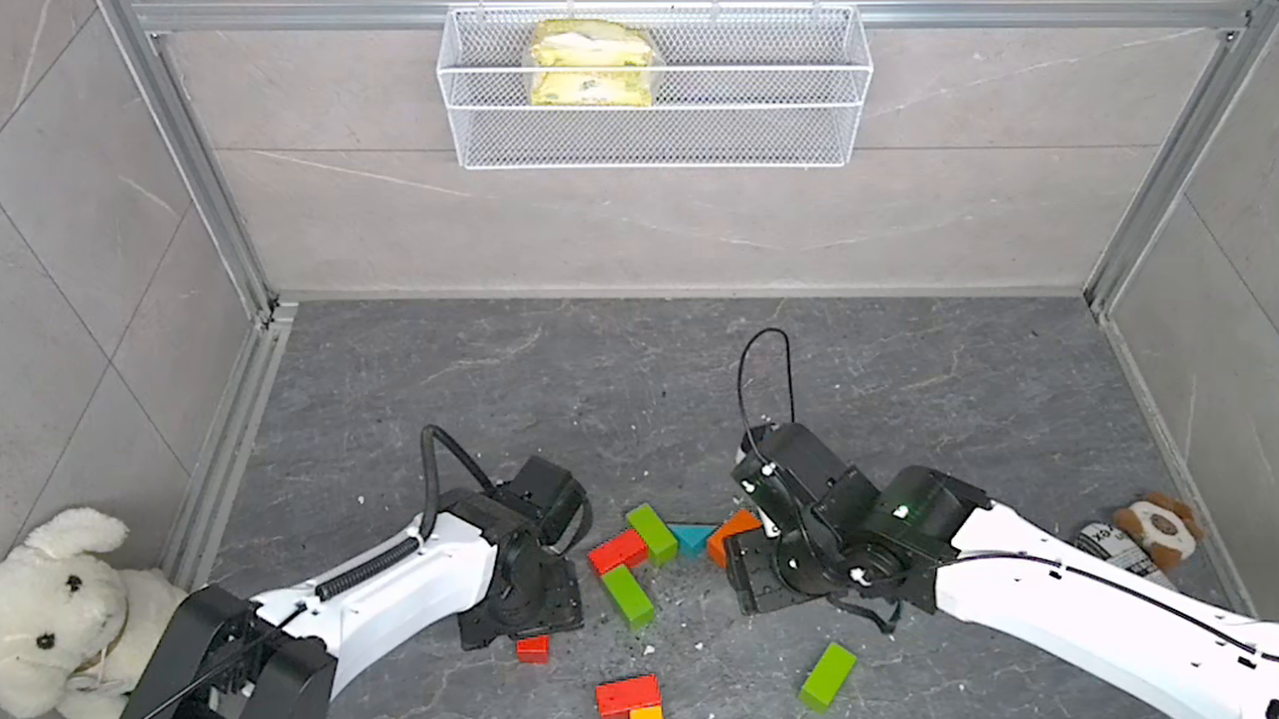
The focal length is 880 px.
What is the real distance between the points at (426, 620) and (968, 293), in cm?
94.7
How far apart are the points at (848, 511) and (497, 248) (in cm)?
74.7
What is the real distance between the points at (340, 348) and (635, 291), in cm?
41.1
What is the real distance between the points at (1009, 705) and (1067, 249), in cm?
64.8
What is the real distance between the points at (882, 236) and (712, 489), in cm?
43.3
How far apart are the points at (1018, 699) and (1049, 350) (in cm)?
49.4
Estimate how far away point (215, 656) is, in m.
0.50
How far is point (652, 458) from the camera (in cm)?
105.6
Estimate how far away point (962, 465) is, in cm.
106.0
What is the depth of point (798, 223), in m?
1.19
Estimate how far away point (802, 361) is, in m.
1.17
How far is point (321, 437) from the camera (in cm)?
108.8
